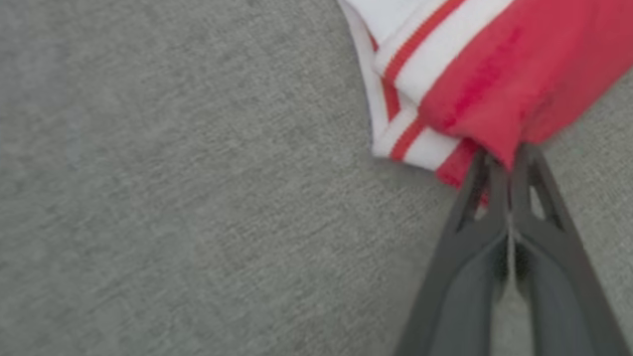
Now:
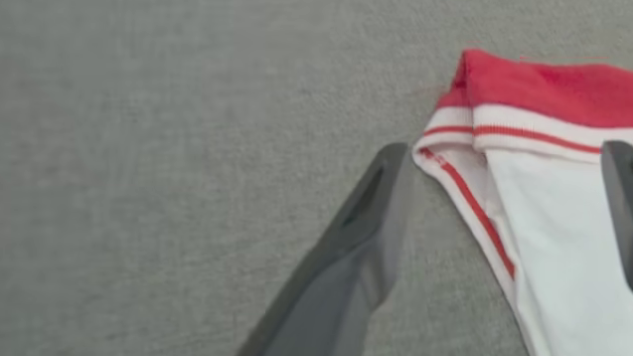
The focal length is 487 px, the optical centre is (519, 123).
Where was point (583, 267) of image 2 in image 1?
out of view
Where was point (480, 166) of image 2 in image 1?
out of view
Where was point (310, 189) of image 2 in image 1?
out of view
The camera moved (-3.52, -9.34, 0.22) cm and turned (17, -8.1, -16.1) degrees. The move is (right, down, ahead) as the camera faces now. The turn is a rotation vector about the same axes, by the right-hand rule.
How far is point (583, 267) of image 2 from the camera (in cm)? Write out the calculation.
In image 1: out of view, so can't triangulate
Depth by eye: about 16.1 cm
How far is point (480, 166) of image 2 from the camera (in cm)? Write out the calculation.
In image 1: out of view, so can't triangulate
Depth by eye: about 17.9 cm
